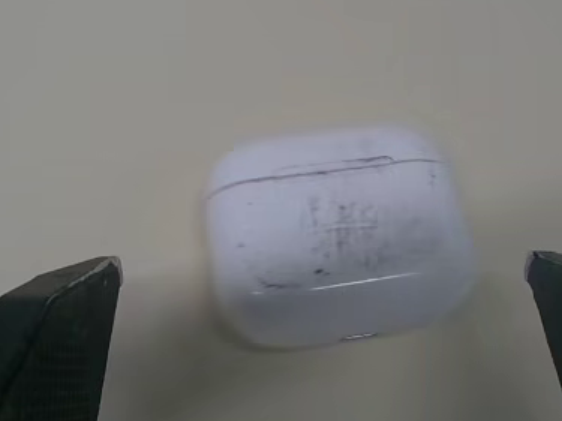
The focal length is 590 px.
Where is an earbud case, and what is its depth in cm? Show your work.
Position in the image: (336, 235)
Endpoints: (209, 252), (465, 220)
Span in the image = √((465 - 209)² + (252 - 220)²) = 258 px
Real span ≈ 4.6 cm
Depth = focal length × real span / span in the image = 590 × 4.6 / 258 = 10.5 cm
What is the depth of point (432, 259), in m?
0.102
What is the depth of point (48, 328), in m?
0.072
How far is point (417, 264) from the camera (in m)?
0.101
